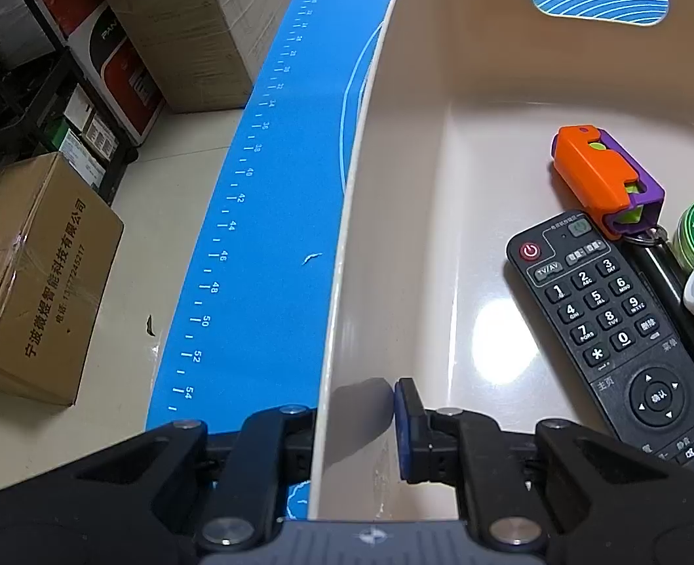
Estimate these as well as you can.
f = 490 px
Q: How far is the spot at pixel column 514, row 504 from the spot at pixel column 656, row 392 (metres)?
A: The distance is about 0.143 m.
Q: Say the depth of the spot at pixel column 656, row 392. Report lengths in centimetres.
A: The depth is 16.4 cm.
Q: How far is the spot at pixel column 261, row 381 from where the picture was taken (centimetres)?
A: Looks like 23.4 cm.
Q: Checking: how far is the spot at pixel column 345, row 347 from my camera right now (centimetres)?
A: The spot at pixel column 345, row 347 sits about 10.6 cm away.
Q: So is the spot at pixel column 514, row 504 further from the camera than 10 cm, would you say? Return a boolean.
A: false
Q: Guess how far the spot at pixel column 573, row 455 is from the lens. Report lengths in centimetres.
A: That's 7.4 cm.
